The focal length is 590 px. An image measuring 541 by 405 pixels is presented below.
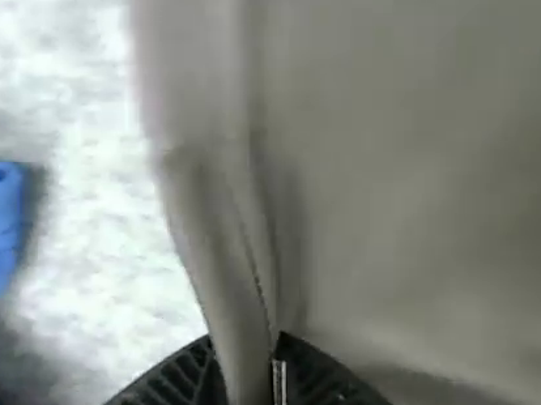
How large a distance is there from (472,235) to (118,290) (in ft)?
0.251

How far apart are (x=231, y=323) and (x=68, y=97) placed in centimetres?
5.3

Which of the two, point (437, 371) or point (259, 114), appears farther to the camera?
point (437, 371)

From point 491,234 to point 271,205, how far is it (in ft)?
0.144

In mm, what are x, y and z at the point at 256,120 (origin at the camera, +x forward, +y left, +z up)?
(107, 2, 15)

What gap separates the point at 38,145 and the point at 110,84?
20 mm

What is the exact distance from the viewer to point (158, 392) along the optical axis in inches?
3.93

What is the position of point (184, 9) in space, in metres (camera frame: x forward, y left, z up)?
(0.099, 0.014, 0.031)

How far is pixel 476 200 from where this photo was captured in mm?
113

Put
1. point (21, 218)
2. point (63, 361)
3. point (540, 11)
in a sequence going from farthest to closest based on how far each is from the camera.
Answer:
point (63, 361) → point (21, 218) → point (540, 11)

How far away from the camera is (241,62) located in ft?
0.336

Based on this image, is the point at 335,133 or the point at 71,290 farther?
the point at 71,290

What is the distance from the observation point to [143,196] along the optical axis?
0.393 ft

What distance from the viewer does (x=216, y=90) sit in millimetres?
105

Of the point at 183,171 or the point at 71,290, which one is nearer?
the point at 183,171

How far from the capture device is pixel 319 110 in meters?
0.106

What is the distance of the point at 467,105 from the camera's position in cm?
10.5

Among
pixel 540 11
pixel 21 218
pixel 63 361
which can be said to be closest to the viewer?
pixel 540 11

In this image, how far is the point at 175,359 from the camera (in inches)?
4.30

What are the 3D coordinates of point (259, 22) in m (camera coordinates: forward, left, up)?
(0.099, 0.002, 0.029)

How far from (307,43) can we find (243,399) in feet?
0.225

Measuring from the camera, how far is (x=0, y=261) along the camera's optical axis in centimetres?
12.0
